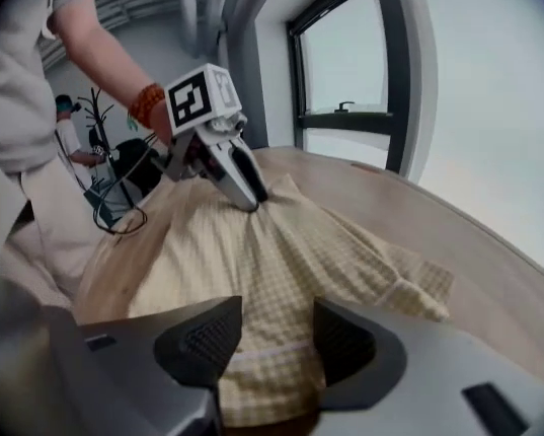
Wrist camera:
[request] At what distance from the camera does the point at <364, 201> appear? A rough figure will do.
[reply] 26 centimeters
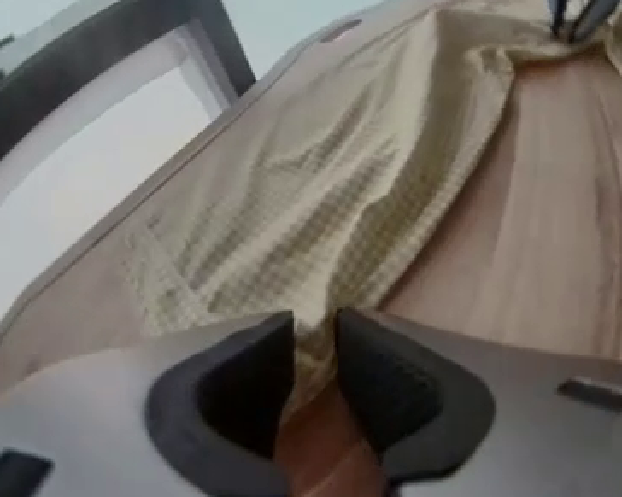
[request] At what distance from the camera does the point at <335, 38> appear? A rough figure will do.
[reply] 32 centimeters
